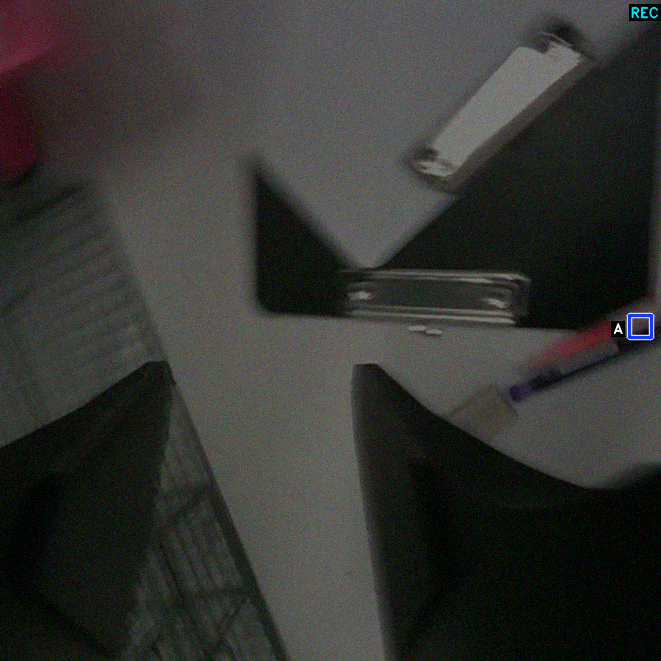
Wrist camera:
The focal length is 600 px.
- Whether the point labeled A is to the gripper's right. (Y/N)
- Y
